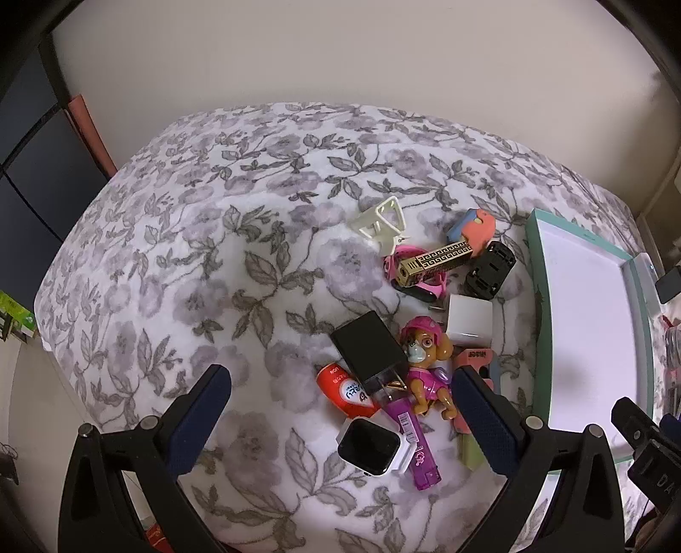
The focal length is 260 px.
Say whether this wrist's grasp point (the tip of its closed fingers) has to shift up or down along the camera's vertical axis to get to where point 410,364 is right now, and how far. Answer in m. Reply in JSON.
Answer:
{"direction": "down", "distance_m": 0.021}

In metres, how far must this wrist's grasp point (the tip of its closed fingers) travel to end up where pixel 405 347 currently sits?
0.082

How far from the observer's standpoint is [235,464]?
17.7 centimetres

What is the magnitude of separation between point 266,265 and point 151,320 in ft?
0.510

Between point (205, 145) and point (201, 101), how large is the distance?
0.998 feet

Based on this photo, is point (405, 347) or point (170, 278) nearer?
point (405, 347)

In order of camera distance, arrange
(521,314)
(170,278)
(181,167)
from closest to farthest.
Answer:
(521,314) → (170,278) → (181,167)

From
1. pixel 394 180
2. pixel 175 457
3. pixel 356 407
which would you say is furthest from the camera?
pixel 394 180

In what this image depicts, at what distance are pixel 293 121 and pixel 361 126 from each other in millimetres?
138

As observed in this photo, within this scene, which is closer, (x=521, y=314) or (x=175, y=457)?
(x=175, y=457)

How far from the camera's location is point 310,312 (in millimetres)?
240

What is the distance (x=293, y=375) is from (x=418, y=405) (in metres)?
0.107

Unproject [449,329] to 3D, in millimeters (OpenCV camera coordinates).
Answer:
(88, 30, 197)

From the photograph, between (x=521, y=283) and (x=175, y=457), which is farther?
(x=521, y=283)

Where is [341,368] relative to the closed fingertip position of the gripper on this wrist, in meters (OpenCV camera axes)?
(0.001, 0.025, 0.071)

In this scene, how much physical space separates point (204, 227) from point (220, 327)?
14.9 centimetres

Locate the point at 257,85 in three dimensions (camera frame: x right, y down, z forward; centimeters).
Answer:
(-20.1, -50.8, 47.0)

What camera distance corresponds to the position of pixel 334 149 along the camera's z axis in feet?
1.186

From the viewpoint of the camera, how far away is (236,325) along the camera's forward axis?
0.782ft

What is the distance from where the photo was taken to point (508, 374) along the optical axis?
0.197m

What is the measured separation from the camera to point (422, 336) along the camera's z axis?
191mm

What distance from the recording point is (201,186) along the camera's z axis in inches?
13.88

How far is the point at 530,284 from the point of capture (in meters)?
0.236

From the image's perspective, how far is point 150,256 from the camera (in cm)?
29.2

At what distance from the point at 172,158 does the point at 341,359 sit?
0.544 m

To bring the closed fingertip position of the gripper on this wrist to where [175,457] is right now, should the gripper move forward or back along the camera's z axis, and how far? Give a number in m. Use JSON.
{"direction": "back", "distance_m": 0.074}

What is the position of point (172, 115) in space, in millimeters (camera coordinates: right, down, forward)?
(-554, -586, 585)
